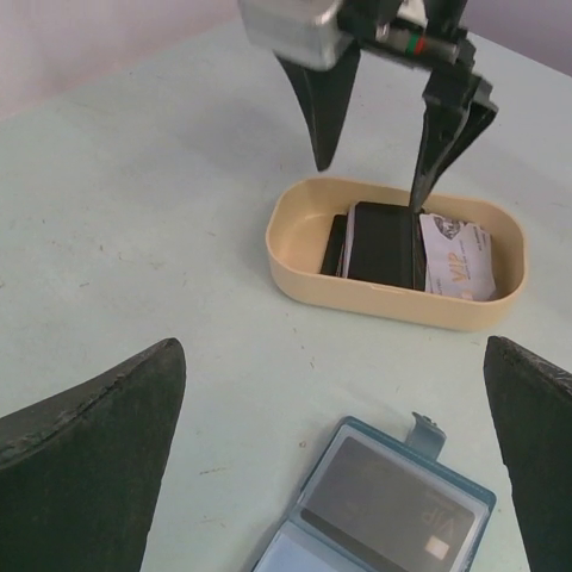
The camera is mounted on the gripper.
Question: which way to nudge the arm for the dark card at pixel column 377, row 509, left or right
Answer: From what I can see, right.

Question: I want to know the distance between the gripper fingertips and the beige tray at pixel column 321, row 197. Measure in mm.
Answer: Close to 290mm.

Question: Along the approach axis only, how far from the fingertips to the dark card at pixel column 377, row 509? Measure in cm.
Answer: About 0.6cm along the axis.

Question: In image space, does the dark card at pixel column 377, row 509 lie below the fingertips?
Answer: Yes.

